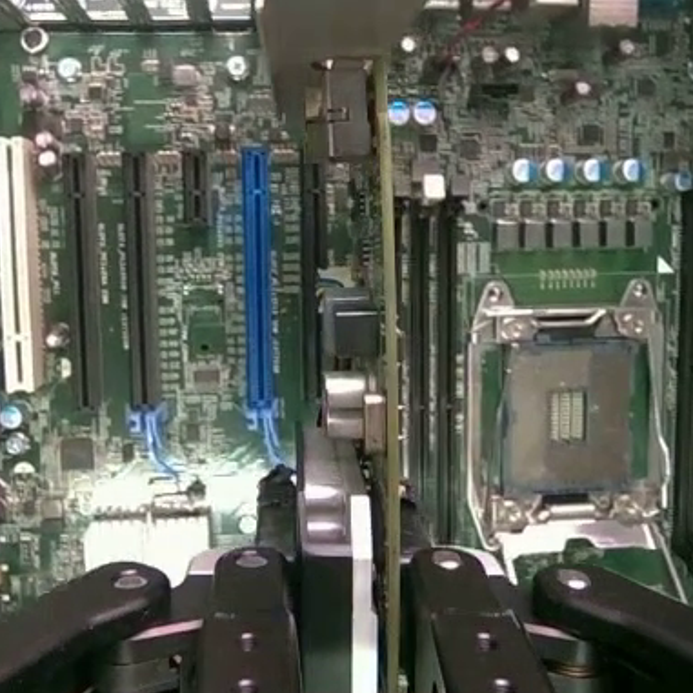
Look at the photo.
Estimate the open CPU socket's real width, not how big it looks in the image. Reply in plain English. Measured across, the open CPU socket comes to 76 mm.
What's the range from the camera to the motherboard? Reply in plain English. The motherboard appears at a camera distance of 258 mm.
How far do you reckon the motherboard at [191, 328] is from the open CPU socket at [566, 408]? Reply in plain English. Measured in 3D, the distance from the motherboard to the open CPU socket is 143 mm.
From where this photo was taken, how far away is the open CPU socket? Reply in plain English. The open CPU socket has a depth from the camera of 270 mm.
